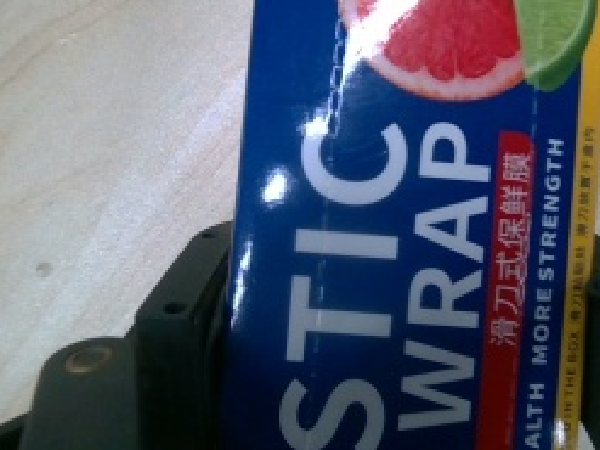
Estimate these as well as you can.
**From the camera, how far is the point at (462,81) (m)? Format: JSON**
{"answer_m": 0.059}

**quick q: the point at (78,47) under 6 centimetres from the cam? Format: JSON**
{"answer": false}

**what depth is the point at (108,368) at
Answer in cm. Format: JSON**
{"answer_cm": 6.7}

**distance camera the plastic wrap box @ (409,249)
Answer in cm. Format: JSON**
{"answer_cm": 5.9}

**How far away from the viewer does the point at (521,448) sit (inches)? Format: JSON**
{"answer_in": 2.3}

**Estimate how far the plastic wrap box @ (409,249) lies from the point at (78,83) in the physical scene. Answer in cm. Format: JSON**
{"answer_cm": 9.4}

